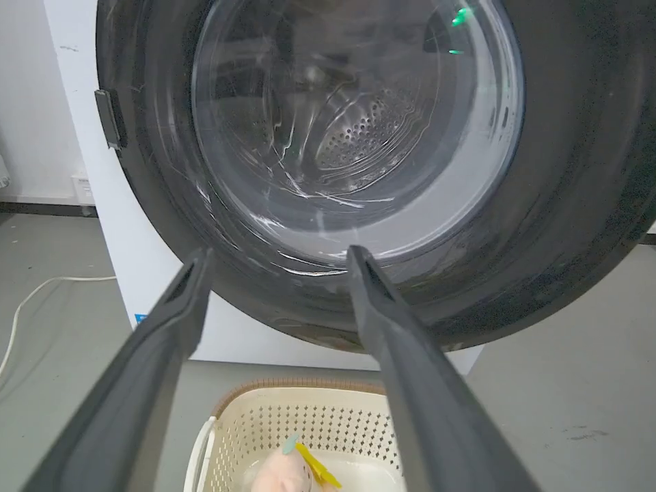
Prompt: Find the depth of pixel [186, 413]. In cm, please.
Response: approximately 54.1 cm

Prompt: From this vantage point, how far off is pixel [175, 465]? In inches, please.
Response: approximately 18.8 in

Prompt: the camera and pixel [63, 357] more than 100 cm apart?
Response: nope

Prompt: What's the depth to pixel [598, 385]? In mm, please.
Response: approximately 698 mm

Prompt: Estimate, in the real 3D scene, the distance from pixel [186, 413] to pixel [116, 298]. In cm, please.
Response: approximately 36.2 cm

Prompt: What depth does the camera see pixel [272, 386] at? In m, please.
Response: approximately 0.439 m

